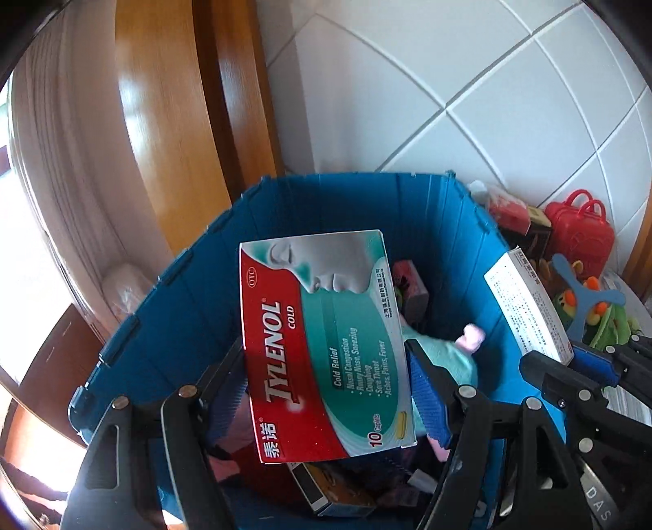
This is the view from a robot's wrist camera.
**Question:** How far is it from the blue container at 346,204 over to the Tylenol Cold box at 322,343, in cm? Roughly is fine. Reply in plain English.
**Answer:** Straight-line distance, the blue container at 346,204 to the Tylenol Cold box at 322,343: 43 cm.

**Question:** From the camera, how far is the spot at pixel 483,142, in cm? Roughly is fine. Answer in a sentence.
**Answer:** The distance from the camera to the spot at pixel 483,142 is 49 cm.

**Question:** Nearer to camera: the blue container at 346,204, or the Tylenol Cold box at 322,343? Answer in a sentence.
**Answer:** Checking the blue container at 346,204 against the Tylenol Cold box at 322,343, the one with less depth is the Tylenol Cold box.

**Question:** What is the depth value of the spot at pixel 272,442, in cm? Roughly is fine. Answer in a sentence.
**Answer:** The distance from the camera to the spot at pixel 272,442 comes out to 8 cm.

